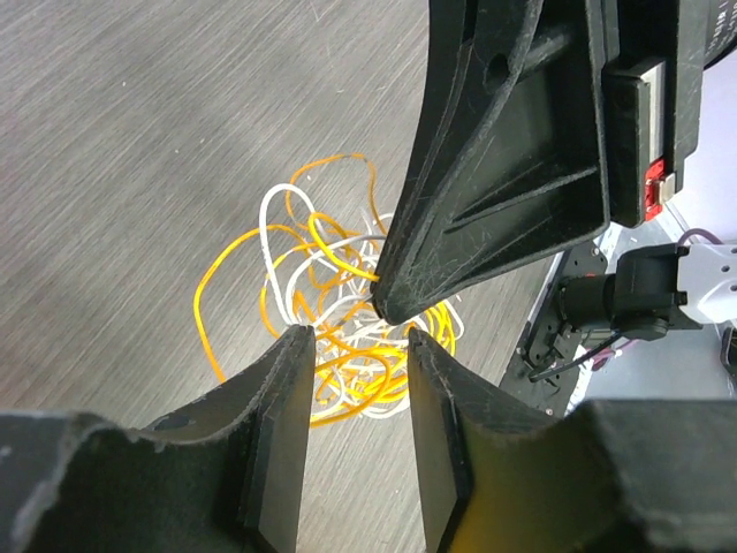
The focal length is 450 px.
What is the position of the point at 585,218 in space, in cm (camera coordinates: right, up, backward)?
(7.2, 2.0, -14.9)

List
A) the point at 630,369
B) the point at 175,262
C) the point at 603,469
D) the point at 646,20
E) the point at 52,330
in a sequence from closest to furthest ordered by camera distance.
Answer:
the point at 603,469 < the point at 646,20 < the point at 52,330 < the point at 175,262 < the point at 630,369

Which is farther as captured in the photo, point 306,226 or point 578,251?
point 578,251

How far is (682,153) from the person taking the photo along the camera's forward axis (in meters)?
0.132

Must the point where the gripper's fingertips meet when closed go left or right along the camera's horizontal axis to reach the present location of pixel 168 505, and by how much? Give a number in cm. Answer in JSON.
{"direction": "left", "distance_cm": 1.8}

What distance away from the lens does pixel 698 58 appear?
118 millimetres

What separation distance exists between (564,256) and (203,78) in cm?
44.7

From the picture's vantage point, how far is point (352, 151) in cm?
42.2

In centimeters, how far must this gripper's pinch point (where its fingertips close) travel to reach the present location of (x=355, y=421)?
26.1

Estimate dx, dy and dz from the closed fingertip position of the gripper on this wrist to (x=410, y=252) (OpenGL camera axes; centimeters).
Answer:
(1.6, 2.6, 1.0)

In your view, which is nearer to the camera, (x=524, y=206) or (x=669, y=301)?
(x=524, y=206)

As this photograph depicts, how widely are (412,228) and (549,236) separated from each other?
1.95 inches

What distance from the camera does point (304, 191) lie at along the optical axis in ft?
1.281

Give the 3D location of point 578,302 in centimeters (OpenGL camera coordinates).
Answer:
(23.6, -2.7, -50.8)

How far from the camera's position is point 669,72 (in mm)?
117

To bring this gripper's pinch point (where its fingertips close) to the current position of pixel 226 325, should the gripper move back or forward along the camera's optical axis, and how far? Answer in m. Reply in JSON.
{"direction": "forward", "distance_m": 0.193}

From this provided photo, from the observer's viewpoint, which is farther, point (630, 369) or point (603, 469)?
point (630, 369)

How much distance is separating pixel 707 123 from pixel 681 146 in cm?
62.6

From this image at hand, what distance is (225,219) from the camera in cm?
35.2

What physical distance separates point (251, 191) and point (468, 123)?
0.271 m

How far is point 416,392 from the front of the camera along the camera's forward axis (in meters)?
0.119

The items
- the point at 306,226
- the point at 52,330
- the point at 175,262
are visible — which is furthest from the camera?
the point at 306,226

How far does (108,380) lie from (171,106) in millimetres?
204

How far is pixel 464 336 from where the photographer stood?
1.526 ft

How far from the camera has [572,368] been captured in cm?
54.0

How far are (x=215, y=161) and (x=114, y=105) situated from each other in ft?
0.254

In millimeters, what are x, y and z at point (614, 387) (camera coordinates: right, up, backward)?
(320, -142, -587)
